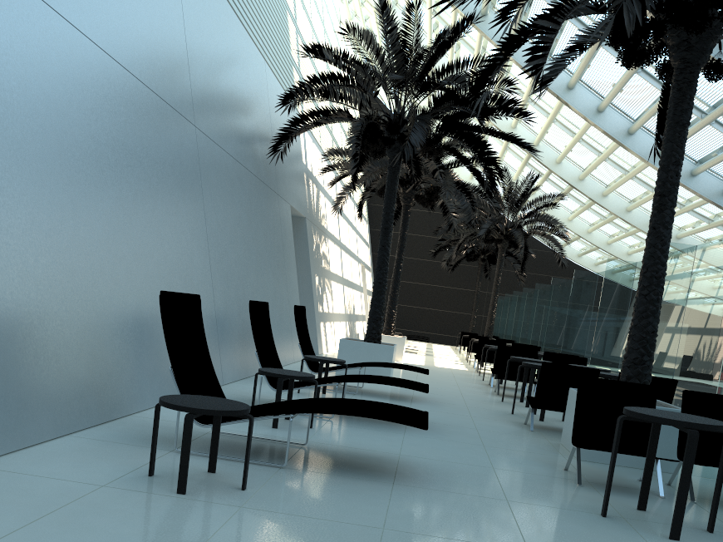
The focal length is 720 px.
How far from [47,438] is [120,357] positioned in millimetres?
1437

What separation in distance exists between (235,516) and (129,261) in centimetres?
371

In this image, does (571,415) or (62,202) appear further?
(571,415)

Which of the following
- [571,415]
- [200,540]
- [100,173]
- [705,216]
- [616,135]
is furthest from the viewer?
[705,216]

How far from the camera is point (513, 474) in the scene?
19.4 ft

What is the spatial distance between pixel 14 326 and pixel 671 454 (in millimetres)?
5970

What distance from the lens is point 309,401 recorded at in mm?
5809

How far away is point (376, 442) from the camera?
6.61 meters

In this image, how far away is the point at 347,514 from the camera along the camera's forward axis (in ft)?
13.5

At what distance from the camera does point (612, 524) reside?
15.2 ft

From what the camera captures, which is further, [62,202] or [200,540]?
[62,202]

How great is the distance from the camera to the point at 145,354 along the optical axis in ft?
22.8

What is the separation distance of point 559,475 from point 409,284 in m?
32.1

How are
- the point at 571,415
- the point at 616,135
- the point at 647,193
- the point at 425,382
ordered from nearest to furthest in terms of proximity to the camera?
the point at 571,415 → the point at 425,382 → the point at 616,135 → the point at 647,193

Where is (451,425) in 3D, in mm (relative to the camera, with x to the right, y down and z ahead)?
(1068, 1812, 8397)

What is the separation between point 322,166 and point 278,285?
8.72m

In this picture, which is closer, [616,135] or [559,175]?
[616,135]

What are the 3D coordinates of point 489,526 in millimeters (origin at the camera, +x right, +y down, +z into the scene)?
(778, 1544, 4218)

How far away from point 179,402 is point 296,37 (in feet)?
53.6

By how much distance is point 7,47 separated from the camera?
5.35 m

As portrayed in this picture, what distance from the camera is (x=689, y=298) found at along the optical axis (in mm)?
9728

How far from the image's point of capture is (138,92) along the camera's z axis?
7.76 m

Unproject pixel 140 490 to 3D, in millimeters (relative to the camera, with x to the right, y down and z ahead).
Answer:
(-1288, 1265, 4088)
